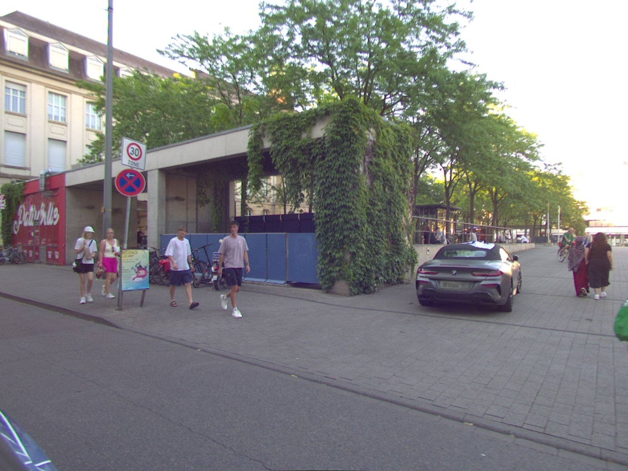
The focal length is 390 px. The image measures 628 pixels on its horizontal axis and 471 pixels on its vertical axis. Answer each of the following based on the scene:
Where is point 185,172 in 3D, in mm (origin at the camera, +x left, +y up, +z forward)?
(5631, 2703, 17372)

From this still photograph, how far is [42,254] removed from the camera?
23.7m

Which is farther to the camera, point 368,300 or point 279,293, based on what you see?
point 279,293

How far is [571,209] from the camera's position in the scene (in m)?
66.3

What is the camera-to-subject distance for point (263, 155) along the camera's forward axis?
13.1 metres

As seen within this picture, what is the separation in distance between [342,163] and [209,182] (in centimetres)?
731

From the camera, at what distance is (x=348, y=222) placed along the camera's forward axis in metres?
10.2

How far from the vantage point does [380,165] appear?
11349mm

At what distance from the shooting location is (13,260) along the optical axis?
23999 millimetres

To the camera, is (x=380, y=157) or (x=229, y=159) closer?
(x=380, y=157)

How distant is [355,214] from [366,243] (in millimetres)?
993

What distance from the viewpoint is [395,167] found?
12.2m

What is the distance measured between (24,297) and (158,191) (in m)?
6.37

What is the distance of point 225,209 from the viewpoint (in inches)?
744

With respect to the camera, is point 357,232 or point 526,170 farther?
point 526,170

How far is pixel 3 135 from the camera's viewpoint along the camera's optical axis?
36120 millimetres

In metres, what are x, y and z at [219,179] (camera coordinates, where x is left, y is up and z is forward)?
(3.71, 2.16, 15.49)

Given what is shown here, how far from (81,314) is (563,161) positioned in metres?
42.8

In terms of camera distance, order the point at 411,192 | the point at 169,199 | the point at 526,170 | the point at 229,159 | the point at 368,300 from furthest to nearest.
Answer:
the point at 526,170, the point at 169,199, the point at 229,159, the point at 411,192, the point at 368,300

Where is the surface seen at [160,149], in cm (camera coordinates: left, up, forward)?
(611, 334, 1574)

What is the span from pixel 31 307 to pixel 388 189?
9.80m

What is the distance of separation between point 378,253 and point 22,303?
31.4ft

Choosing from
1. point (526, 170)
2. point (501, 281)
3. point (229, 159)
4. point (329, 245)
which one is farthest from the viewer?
point (526, 170)
